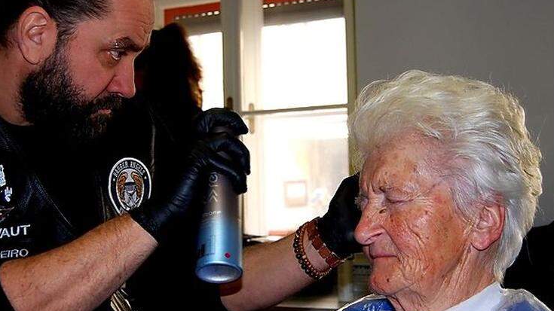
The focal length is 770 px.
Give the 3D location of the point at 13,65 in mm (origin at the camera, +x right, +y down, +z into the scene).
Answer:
(-558, -190, 1620)

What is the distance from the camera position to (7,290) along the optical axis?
1.33 metres

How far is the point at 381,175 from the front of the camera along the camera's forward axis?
1.42 m

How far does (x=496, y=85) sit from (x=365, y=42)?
691 millimetres

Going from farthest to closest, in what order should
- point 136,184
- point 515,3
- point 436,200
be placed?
point 515,3 > point 136,184 > point 436,200

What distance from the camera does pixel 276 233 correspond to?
4.43 metres

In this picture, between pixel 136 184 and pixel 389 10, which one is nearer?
pixel 136 184

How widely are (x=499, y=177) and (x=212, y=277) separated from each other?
0.54 meters

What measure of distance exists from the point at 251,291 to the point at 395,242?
0.45 m

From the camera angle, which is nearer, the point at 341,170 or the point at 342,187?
the point at 342,187

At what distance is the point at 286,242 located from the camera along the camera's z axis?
1698mm

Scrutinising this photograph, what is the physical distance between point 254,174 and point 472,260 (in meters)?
3.07

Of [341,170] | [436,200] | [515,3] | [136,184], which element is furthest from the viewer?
[341,170]

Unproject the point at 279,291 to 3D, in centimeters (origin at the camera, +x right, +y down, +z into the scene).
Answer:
(0, 30, 169)

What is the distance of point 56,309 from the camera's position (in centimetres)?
132

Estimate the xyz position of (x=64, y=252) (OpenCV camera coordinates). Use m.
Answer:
(-0.37, 0.17, 1.33)

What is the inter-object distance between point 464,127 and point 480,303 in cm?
32

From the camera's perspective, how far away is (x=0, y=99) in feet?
5.38

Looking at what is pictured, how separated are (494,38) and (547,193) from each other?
754mm

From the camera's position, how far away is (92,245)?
1.31 meters

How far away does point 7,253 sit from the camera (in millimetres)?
1594

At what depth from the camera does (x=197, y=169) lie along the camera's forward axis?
4.52 ft

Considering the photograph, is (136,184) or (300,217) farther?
(300,217)
